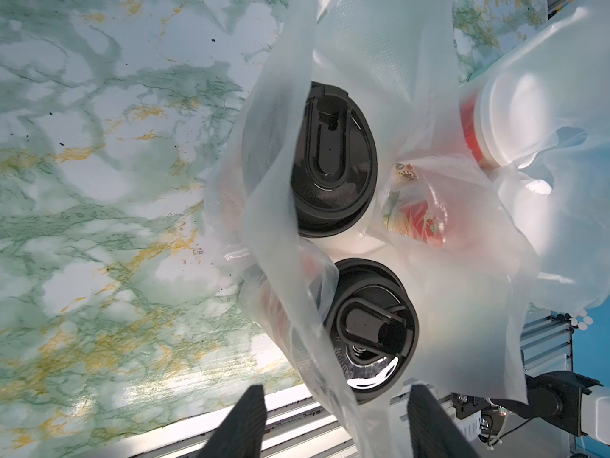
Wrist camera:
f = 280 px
Query: Along the line the hand is pointing, how far ahead of the fingertips does the black lid at x=333, y=179 lie in inches? Just the number.
Result: 4.3
Query: In the image from the wrist camera, what shift lines the gripper up on the black lid at x=333, y=179 in inches?
Result: right 0.1 / up 1.6
